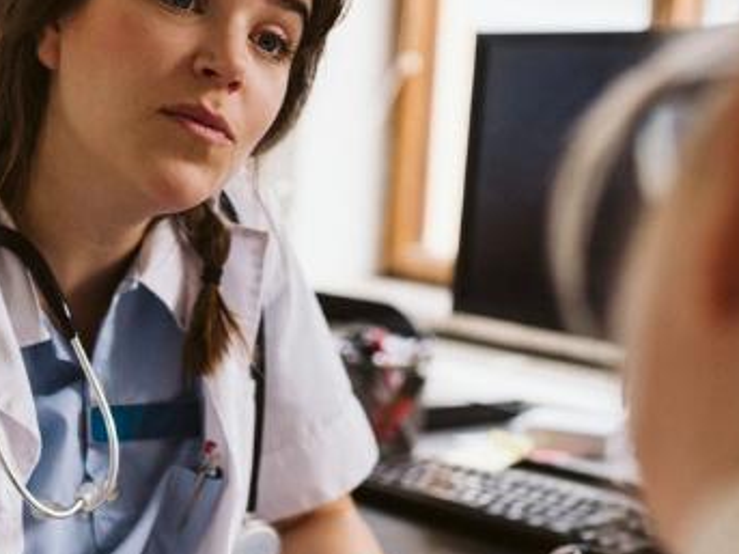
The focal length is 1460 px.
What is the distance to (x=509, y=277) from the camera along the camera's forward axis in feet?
5.52

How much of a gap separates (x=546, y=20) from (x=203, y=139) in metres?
1.55

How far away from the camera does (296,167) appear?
266 centimetres

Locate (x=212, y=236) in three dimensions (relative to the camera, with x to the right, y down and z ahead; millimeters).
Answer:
(-140, -36, 1300)

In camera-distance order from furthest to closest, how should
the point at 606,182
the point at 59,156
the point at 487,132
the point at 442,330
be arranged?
the point at 442,330 > the point at 487,132 > the point at 59,156 > the point at 606,182

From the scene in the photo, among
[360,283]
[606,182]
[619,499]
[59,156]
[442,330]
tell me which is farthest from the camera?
[360,283]

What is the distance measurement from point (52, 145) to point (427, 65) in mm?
1639

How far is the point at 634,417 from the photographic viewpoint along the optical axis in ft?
1.30

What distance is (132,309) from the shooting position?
4.11ft

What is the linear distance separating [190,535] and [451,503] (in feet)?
0.91

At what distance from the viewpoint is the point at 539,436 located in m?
1.72

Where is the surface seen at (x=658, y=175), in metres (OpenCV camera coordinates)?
(0.08, -0.03, 0.40)

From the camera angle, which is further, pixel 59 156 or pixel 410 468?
pixel 410 468

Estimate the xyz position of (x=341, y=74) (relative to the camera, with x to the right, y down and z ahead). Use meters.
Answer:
(-0.05, -0.37, 2.70)

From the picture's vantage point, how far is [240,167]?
1.24m

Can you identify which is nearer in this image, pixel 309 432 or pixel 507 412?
pixel 309 432

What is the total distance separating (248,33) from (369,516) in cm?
51

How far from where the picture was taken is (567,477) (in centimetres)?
151

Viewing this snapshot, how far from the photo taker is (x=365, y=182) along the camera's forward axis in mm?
2773

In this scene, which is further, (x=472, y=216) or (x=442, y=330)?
(x=442, y=330)

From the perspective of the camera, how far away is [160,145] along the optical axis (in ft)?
3.69

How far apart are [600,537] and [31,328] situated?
519mm

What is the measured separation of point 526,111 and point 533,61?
0.18 ft
